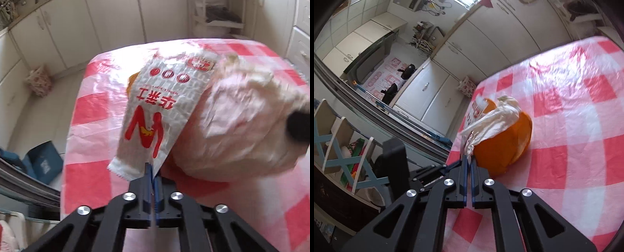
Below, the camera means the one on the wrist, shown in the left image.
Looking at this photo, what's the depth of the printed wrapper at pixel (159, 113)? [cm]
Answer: Close to 11.1 cm.
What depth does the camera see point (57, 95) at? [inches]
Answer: I'd estimate 39.0 in.
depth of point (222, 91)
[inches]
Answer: About 3.9 in from the camera.
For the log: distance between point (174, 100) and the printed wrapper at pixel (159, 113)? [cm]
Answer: Best guess: 1.5 cm.
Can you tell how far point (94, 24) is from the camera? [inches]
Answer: 33.5 in from the camera.
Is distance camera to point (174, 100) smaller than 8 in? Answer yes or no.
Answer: Yes.
